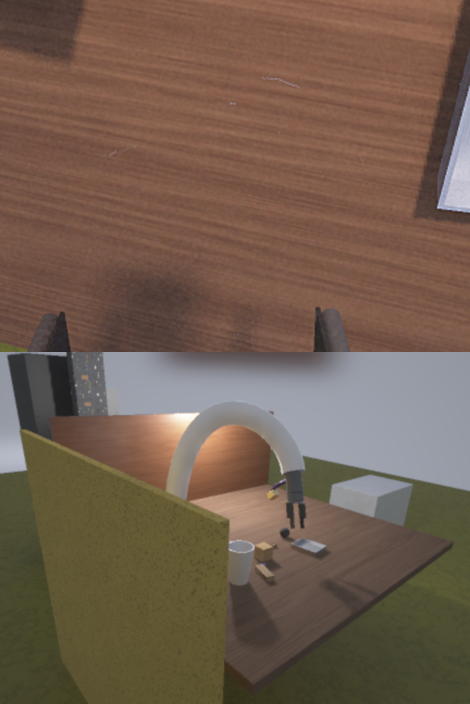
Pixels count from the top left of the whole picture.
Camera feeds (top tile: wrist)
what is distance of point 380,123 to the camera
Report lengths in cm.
22.7 centimeters.
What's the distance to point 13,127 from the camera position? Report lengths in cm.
27.7 centimeters.
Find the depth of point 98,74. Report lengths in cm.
24.2 centimeters.
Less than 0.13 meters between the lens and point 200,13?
No.
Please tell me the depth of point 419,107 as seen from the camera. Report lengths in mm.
218 millimeters.
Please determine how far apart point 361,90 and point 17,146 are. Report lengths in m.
0.166 meters.
